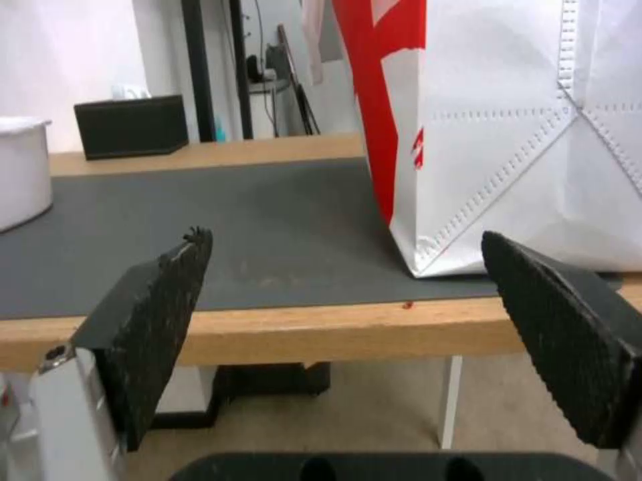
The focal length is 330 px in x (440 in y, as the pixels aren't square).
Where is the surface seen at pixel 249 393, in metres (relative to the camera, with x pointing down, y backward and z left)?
(0.452, -1.263, 0.290)

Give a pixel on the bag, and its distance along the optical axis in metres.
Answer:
(509,133), 0.238 metres

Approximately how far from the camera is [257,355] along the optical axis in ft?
0.839

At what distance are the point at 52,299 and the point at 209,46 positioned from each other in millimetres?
1187

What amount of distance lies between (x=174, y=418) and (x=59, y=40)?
0.934 metres

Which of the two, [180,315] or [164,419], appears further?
[164,419]

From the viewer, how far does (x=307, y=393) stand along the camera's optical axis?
125.0cm

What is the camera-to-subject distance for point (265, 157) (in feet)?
2.186

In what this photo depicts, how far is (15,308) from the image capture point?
11.20 inches

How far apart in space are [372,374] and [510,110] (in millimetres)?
1170

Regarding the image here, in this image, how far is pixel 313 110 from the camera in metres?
3.054

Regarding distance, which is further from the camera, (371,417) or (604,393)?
(371,417)

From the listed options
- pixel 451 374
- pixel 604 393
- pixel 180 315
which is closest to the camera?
pixel 604 393

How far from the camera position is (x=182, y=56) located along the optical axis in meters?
1.061

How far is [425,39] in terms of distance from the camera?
0.228 metres

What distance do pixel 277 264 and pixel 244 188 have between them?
219 mm

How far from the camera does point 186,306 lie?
10.3 cm

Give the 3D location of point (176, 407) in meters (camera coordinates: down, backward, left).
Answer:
(0.454, -1.153, 0.524)
